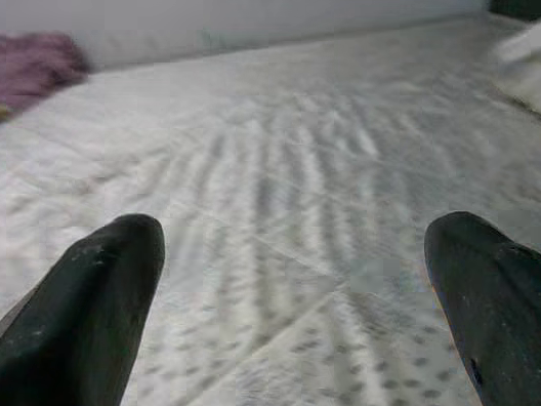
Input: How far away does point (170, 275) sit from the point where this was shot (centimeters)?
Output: Around 35.4 centimeters.
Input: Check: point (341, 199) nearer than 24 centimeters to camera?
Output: No.
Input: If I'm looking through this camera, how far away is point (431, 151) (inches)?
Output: Around 19.5 inches.
